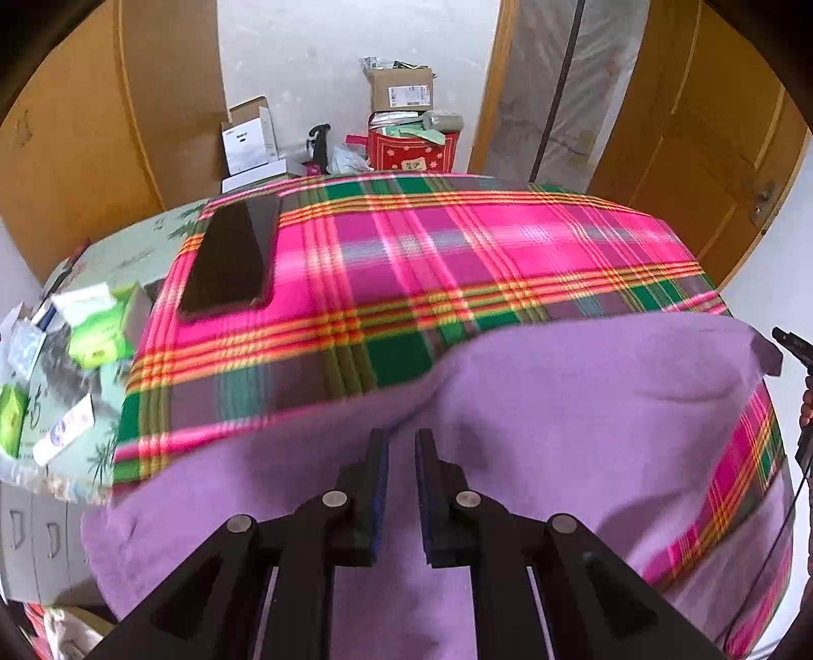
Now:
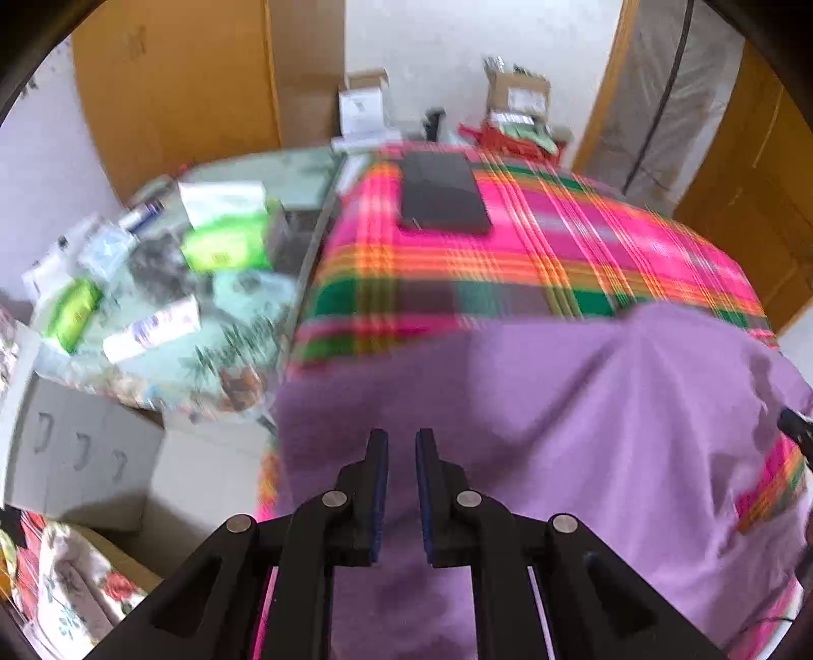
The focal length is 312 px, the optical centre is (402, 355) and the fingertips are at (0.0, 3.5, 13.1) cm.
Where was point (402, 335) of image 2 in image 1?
[171, 454]
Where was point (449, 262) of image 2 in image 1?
[218, 358]
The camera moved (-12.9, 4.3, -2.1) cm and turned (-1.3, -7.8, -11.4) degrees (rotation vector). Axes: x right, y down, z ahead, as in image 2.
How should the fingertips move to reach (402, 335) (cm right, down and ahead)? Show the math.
Match in image 1: (171, 454)
Lens distortion: too large to triangulate
Estimated depth ≈ 18.4 cm
Right of the camera = (x − centre x) × depth ÷ focal length = (402 − 402) × 18.4 ÷ 312 = 0.0 cm
Down from the camera = (y − centre y) × depth ÷ focal length = (335 − 355) × 18.4 ÷ 312 = -1.2 cm
From the fingertips = (right, down, depth) − fingertips = (0.0, -1.2, 18.4) − (0.0, 3.5, 13.1) = (0.0, -4.7, 5.3) cm
Would closing now pinch that exact spot? no
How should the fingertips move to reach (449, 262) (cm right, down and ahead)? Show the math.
Match in image 1: (218, 358)
Lens distortion: too large to triangulate
Estimated depth ≈ 21.8 cm
Right of the camera ≈ 3.4 cm
Down from the camera ≈ -6.8 cm
From the fingertips = (right, down, depth) − fingertips = (3.4, -6.8, 21.8) − (0.0, 3.5, 13.1) = (3.4, -10.3, 8.7) cm
Would closing now pinch that exact spot? no
